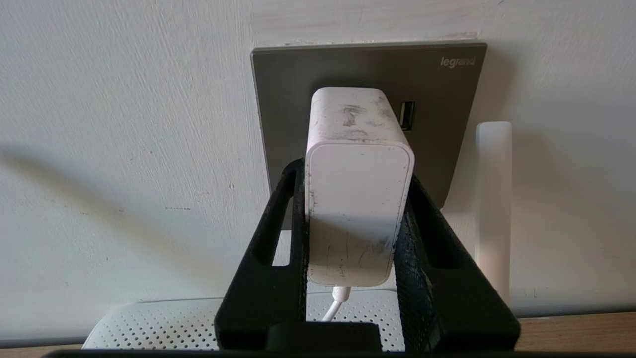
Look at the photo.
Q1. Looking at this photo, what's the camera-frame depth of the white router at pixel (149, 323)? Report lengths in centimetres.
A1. Roughly 20.8 centimetres

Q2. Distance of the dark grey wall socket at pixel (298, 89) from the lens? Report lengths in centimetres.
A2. Roughly 12.8 centimetres

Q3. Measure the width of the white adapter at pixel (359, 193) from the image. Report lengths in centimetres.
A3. Roughly 3.0 centimetres

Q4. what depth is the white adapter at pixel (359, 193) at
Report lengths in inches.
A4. Roughly 3.7 inches

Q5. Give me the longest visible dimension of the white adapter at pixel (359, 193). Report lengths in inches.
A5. Roughly 2.9 inches

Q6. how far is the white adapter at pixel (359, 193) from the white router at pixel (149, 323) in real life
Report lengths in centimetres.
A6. Roughly 18.8 centimetres

